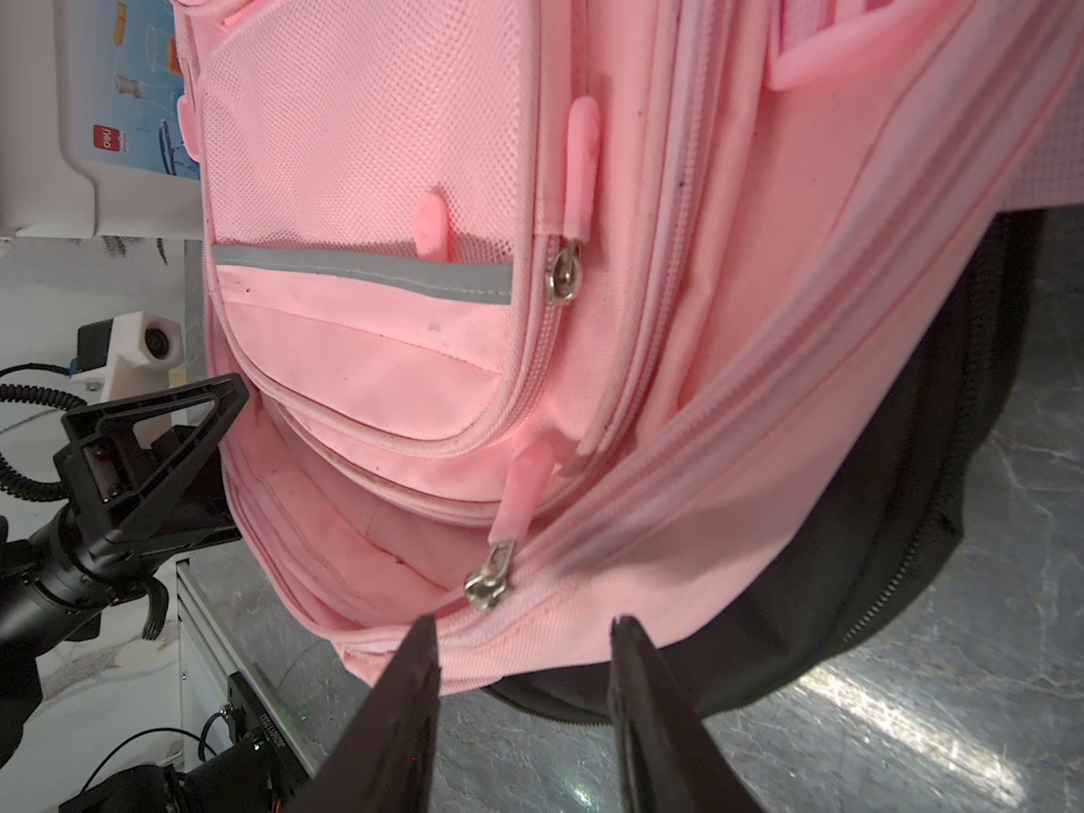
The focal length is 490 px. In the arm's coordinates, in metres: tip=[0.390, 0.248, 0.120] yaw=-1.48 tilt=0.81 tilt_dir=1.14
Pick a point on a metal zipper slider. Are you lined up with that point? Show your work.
Metal zipper slider: pixel (486, 584)
Where the gripper would land if lowered straight down: (583, 602)
Gap right in the image ≈ -0.019 m
Gap up in the image ≈ 0.003 m
Image right, in the arm's axes = (cos(yaw), sin(yaw)) = (cos(-1.48), sin(-1.48)) = (0.091, -0.996)
Image up, in the arm's axes = (-sin(yaw), cos(yaw)) = (0.996, 0.091)
Move = gap right * image right + gap up * image up = -0.019 * (0.091, -0.996) + 0.003 * (0.996, 0.091) = (0.001, 0.019) m
Goal = tip + move = (0.390, 0.248) + (0.001, 0.019) = (0.391, 0.267) m
Length of the move = sqrt(0.001^2 + 0.019^2) = 0.019 m
Lined up (within 0.02 m)? 0.019 < 0.02, so yes
